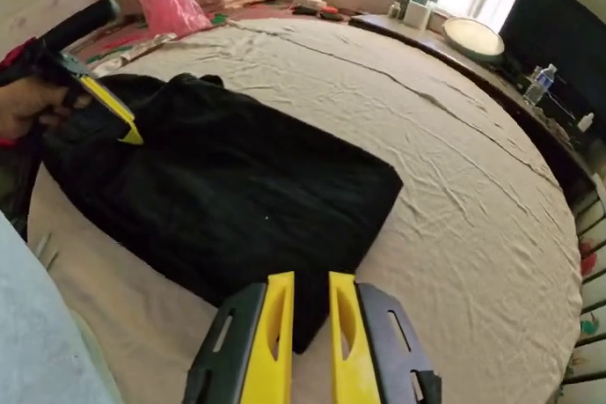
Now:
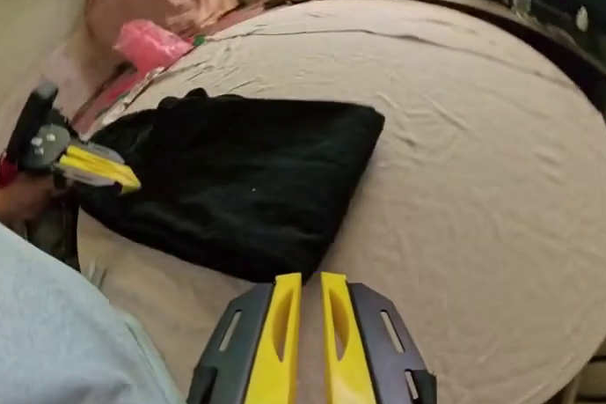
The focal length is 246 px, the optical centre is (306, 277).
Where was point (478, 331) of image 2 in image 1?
[441, 400]
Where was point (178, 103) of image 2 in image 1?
[196, 84]
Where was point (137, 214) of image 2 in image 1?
[111, 197]
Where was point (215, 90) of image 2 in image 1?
[229, 81]
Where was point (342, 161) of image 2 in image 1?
[360, 218]
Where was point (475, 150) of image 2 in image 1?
[465, 232]
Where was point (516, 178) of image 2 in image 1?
[493, 266]
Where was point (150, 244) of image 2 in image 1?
[118, 238]
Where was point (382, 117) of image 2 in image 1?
[400, 181]
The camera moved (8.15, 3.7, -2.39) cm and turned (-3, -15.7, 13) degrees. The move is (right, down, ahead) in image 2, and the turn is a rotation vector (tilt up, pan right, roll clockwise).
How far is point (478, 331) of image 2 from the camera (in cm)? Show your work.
Match in image 1: (441, 400)
Lens distortion: too large to triangulate
Depth ≈ 25.4 cm
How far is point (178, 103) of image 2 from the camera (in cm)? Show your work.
Match in image 1: (196, 84)
Lens distortion: too large to triangulate
Depth ≈ 37.1 cm
